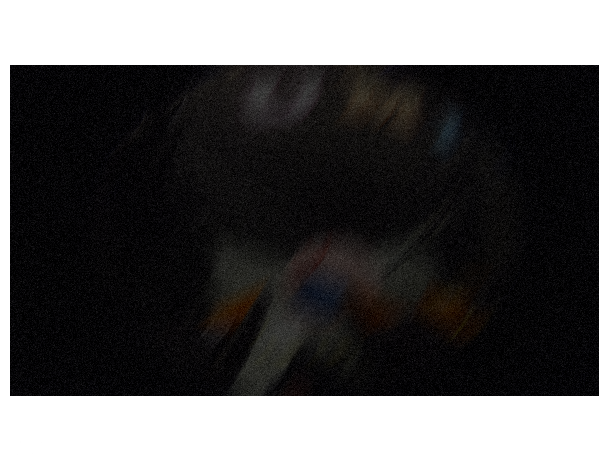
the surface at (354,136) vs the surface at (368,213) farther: the surface at (368,213)
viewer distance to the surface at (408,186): 510 millimetres
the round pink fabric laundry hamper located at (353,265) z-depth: 660 millimetres
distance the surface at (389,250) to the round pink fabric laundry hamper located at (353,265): 720 millimetres
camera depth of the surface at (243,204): 634 millimetres
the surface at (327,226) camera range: 761 millimetres
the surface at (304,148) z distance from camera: 447 millimetres
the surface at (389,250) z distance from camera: 1149 millimetres
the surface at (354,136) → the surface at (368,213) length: 424 millimetres
